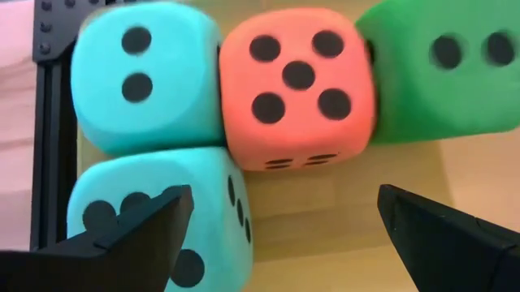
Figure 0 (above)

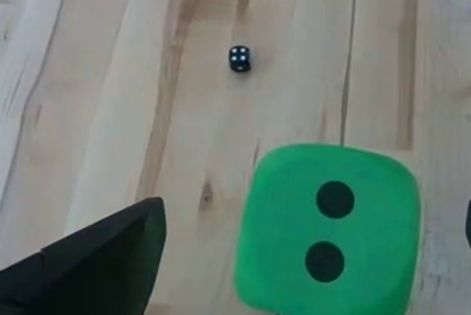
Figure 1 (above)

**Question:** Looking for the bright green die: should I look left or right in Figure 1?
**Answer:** Right.

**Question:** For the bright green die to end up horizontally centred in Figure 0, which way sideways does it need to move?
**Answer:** Left.

